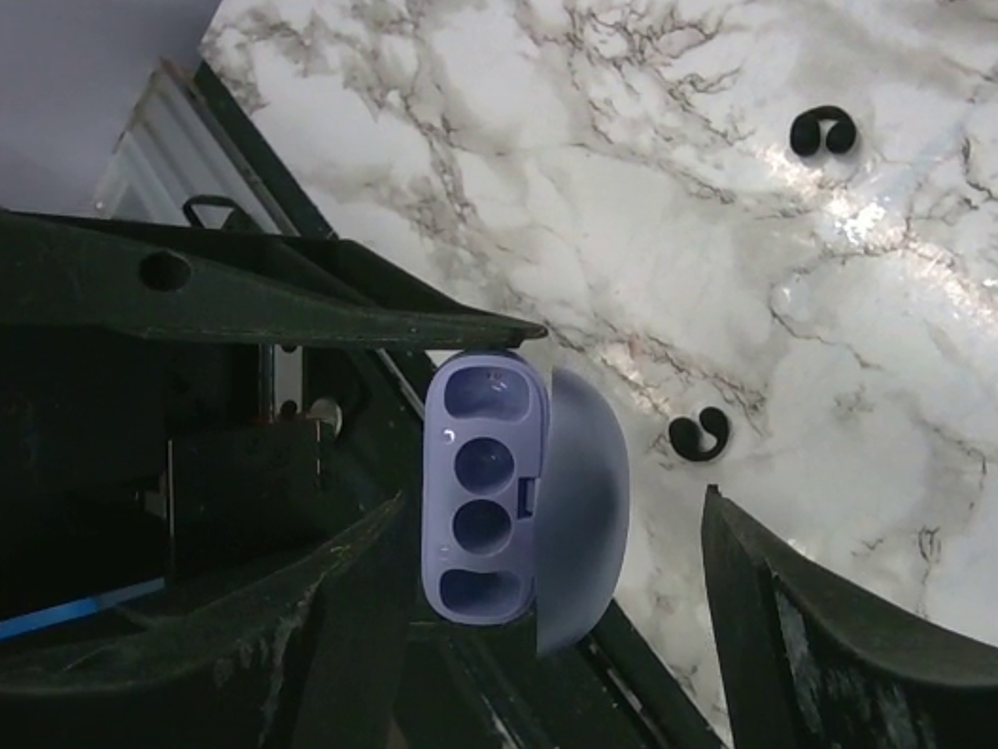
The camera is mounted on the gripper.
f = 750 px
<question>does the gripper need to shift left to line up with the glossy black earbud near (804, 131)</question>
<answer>No</answer>
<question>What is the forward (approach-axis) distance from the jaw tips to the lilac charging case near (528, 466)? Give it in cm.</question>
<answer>About 1.7 cm</answer>
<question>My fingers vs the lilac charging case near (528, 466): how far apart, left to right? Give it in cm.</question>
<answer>0.7 cm left</answer>
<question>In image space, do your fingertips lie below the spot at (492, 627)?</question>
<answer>No</answer>
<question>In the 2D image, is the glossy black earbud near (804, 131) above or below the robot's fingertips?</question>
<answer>Above</answer>
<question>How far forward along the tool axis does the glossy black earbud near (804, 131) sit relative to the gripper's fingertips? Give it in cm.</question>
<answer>About 20.9 cm</answer>
